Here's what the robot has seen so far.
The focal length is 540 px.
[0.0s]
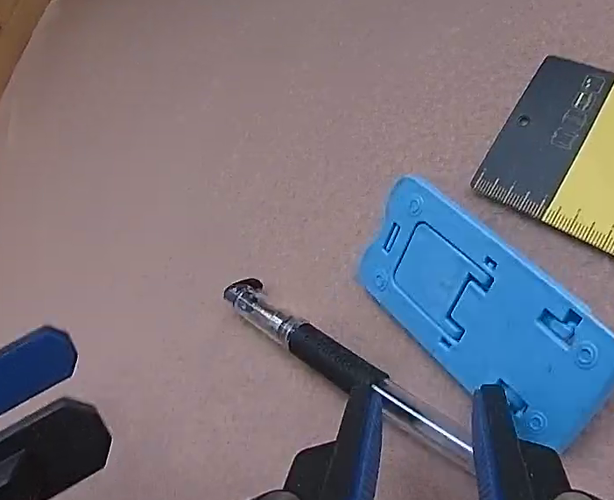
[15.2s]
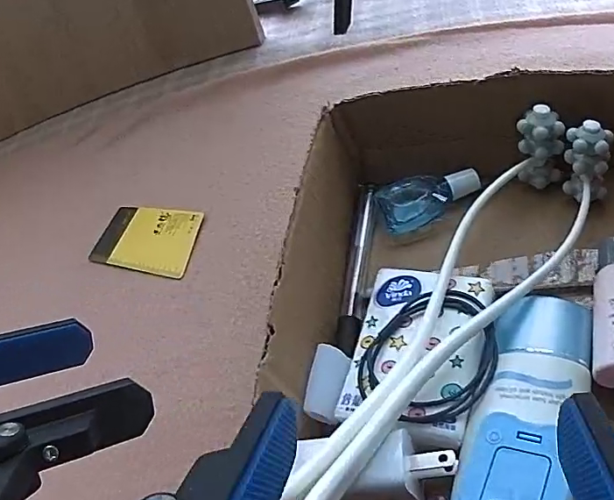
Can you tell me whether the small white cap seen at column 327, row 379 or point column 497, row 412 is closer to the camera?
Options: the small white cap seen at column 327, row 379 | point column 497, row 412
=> point column 497, row 412
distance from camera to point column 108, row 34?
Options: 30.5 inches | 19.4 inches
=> 19.4 inches
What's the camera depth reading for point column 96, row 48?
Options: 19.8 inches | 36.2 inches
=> 19.8 inches
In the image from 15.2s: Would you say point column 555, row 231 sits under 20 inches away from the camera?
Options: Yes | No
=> Yes
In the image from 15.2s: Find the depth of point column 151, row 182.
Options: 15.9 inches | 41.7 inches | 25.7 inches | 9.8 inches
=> 15.9 inches
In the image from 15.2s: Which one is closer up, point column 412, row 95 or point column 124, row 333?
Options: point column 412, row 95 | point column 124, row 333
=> point column 412, row 95
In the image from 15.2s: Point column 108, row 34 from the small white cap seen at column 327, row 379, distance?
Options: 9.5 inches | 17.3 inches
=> 17.3 inches
